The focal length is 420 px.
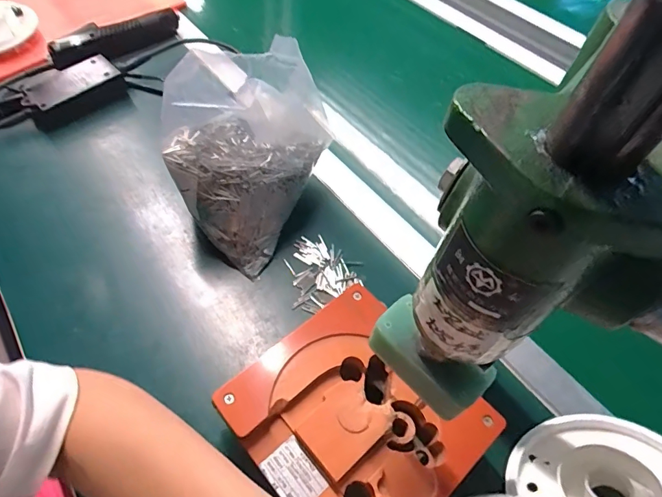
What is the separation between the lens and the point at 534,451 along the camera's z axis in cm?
34.8

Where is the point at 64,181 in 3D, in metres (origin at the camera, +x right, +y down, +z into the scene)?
(-0.316, -0.079, 0.478)

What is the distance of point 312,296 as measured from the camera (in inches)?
16.41

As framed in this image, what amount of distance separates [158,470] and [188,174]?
24.6 cm

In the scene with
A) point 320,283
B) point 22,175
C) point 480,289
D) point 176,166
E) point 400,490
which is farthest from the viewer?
point 22,175

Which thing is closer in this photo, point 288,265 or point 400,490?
point 400,490

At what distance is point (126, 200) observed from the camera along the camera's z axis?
462 millimetres

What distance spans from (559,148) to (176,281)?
36.9 cm

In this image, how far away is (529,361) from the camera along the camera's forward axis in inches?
15.14

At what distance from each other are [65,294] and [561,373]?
46.3 cm

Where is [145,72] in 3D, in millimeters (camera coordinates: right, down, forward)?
(-265, -251, 585)

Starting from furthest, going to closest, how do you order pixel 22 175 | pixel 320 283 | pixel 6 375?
pixel 22 175 > pixel 320 283 > pixel 6 375

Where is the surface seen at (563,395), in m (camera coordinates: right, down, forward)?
(0.194, 0.123, 0.370)

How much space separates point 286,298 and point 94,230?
22.6cm

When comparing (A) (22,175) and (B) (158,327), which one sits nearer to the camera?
(B) (158,327)

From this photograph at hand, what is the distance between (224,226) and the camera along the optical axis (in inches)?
15.96

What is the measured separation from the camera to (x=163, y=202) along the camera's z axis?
1.518 ft

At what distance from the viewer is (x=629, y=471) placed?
30.5cm

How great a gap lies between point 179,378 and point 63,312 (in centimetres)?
13.3

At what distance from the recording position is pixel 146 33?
0.634 metres

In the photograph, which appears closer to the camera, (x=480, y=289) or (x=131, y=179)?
(x=480, y=289)

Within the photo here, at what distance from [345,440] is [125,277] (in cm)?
26.7

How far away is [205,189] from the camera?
38.7 cm
